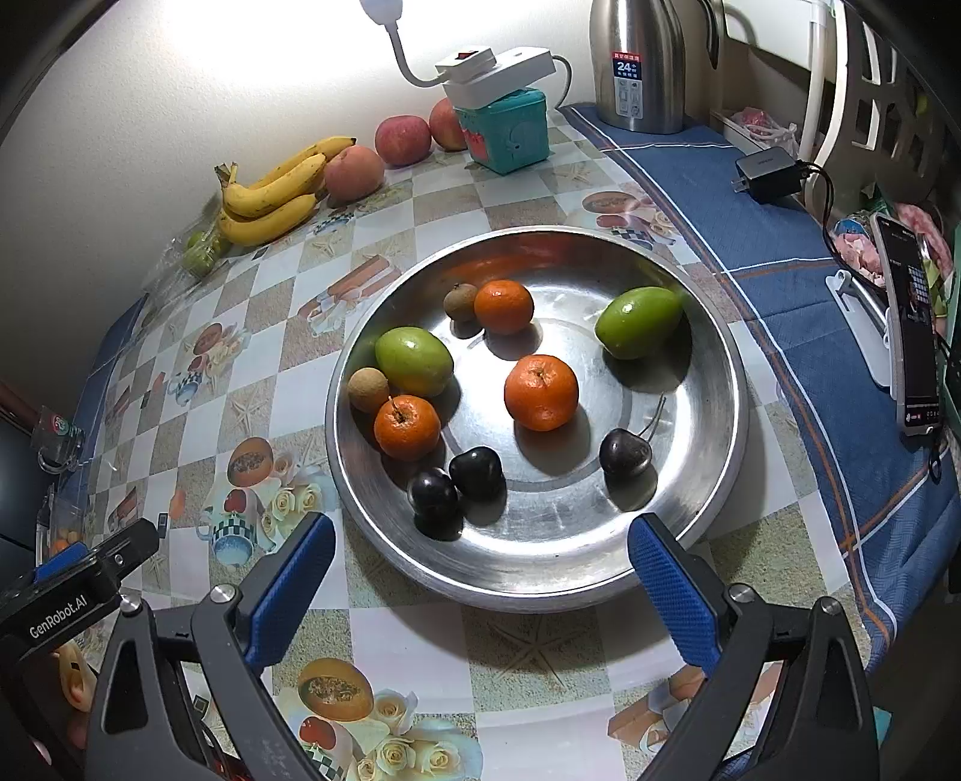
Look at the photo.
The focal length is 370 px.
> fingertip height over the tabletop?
The tool tip's height over the tabletop is 0.062 m.
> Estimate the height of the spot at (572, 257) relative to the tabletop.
Relative to the tabletop, the height of the spot at (572, 257) is 0.017 m.
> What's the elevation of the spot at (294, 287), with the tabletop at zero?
Relative to the tabletop, the height of the spot at (294, 287) is 0.000 m.
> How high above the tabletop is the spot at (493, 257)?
Relative to the tabletop, the height of the spot at (493, 257) is 0.019 m.
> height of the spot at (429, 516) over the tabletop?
Measured up from the tabletop, the spot at (429, 516) is at 0.015 m.
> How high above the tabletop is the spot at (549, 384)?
Measured up from the tabletop, the spot at (549, 384) is at 0.033 m.
